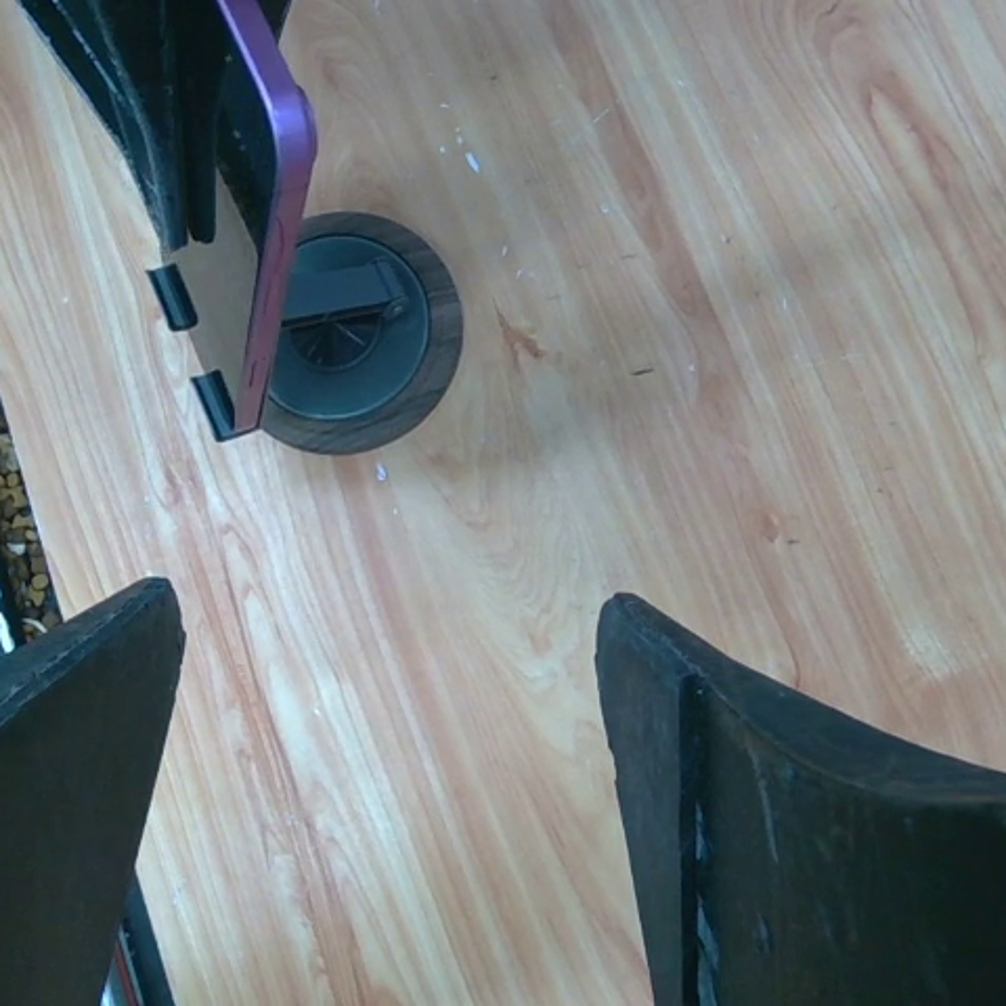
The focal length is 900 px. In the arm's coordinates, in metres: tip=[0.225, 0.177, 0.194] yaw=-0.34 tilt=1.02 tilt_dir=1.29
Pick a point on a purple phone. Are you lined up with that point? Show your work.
Purple phone: pixel (235, 267)
Where the gripper would land, going straight down: (458, 616)
Error right in the image ≈ -0.047 m
Error up in the image ≈ 0.087 m
Image right, in the arm's axes = (cos(yaw), sin(yaw)) = (cos(-0.34), sin(-0.34)) = (0.943, -0.333)
Image up, in the arm's axes = (-sin(yaw), cos(yaw)) = (0.333, 0.943)
Move = error right × image right + error up × image up = -0.047 × (0.943, -0.333) + 0.087 × (0.333, 0.943) = (-0.015, 0.098) m
Goal = tip + move = (0.225, 0.177) + (-0.015, 0.098) = (0.210, 0.275) m
Distance to move = √((-0.015)² + 0.098²) = 0.099 m
Lined up (within 0.02 m)? 0.099 ≥ 0.02, so no
